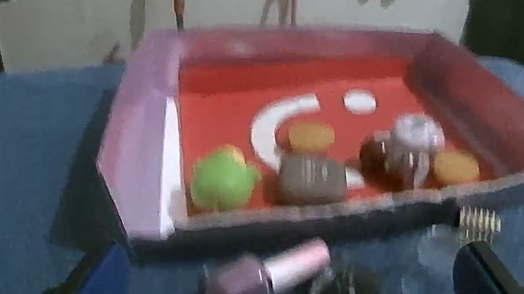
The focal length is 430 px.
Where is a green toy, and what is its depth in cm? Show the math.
Pixel: (223, 178)
Opposite edges: (189, 188), (258, 171)
Span in pixels = sqrt((258 - 189)^2 + (188 - 171)^2) = 71 px
Actual span ≈ 4.7 cm
Depth = focal length * actual span / span in pixels = 430 * 4.7 / 71 = 28.5 cm
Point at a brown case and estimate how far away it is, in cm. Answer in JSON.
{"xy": [311, 178], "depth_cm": 29.5}
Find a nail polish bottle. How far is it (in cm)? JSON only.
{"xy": [262, 282], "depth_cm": 20.7}
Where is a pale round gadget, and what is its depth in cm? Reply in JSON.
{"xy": [418, 132], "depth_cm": 34.4}
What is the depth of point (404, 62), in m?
0.47
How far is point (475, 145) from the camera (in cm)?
37.7
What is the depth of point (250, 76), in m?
0.43
